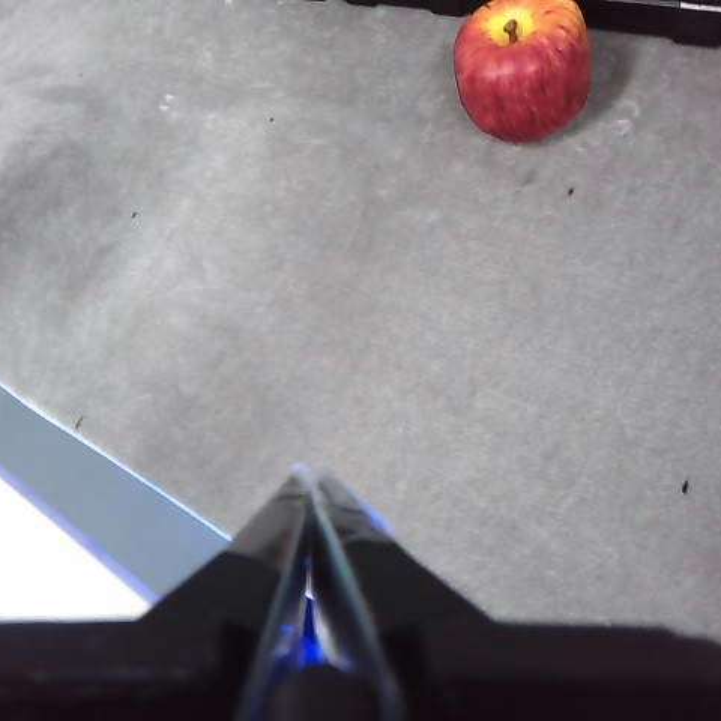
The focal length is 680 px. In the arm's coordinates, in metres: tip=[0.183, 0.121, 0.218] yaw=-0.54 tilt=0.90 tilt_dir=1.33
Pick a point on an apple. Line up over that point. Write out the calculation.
Apple: at (520, 51)
Where the gripper would land: (466, 614)
Error right in the picture: about 0.061 m
Error up in the picture: about 0.252 m
Picture right, in the arm's axes = (cos(yaw), sin(yaw)) = (cos(-0.54), sin(-0.54)) = (0.858, -0.514)
Picture up, in the arm's axes = (-sin(yaw), cos(yaw)) = (0.514, 0.858)
Move = error right * picture right + error up * picture up = 0.061 * (0.858, -0.514) + 0.252 * (0.514, 0.858) = (0.182, 0.185) m
Target = tip + move = (0.183, 0.121) + (0.182, 0.185) = (0.365, 0.306) m
Length of the move = sqrt(0.182^2 + 0.185^2) = 0.260 m
Lined up before the move (within 0.02 m)? 0.260 >= 0.02, so no
